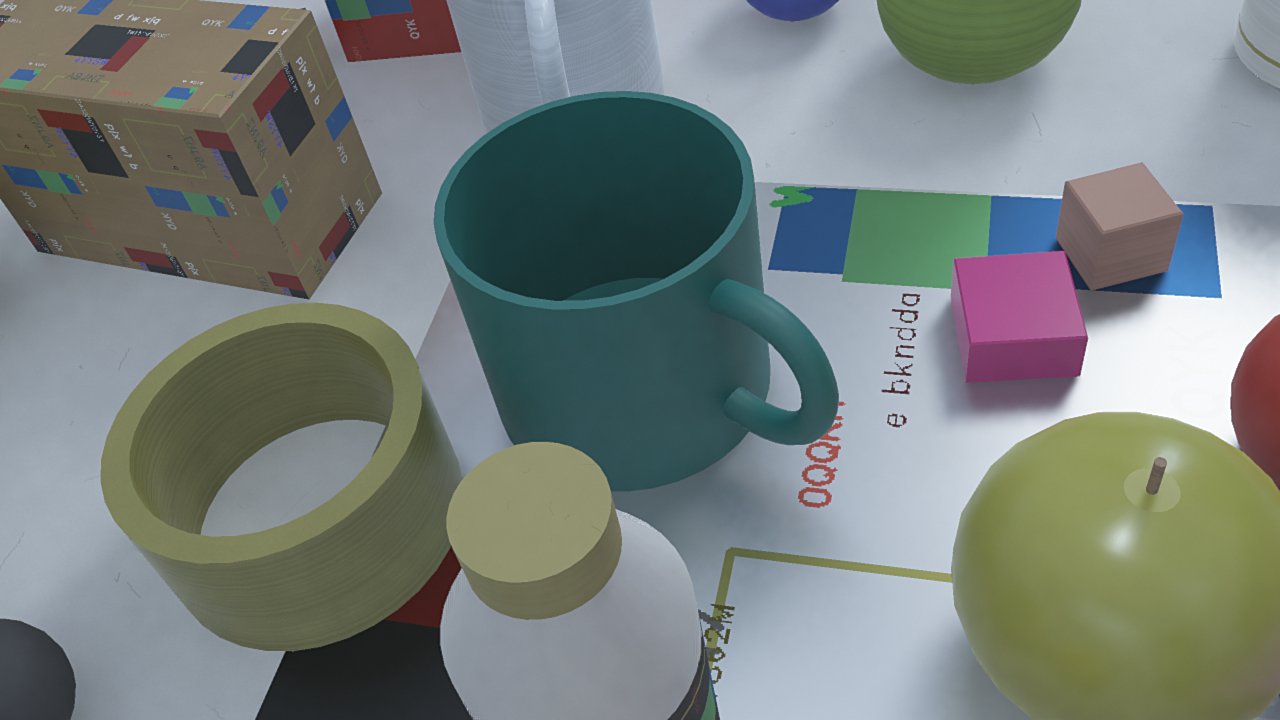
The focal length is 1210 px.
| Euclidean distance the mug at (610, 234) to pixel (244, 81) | 12.8 centimeters |
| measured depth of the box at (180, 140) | 39.6 centimeters |
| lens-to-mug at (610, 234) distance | 40.6 centimeters |
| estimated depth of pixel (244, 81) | 39.1 centimeters |
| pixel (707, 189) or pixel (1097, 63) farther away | pixel (1097, 63) |
